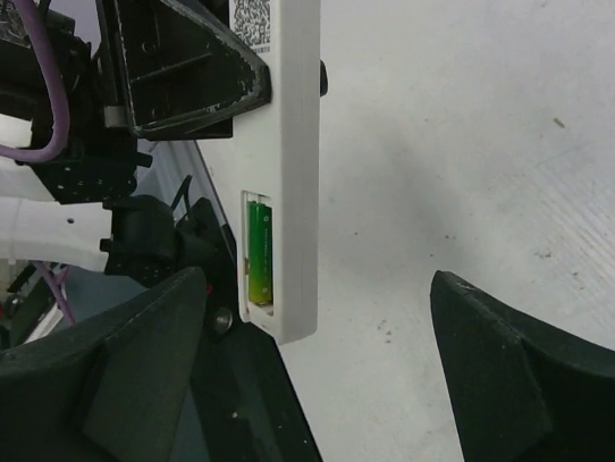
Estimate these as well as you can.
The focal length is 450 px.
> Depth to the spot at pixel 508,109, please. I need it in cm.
39.1 centimetres.
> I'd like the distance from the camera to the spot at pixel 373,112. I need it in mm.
490 millimetres.
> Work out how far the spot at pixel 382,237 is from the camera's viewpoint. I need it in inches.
17.2 inches.
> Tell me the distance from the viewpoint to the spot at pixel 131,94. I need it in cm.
20.2 centimetres.
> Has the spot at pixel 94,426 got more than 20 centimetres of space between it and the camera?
No.
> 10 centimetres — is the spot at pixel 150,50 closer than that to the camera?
No.
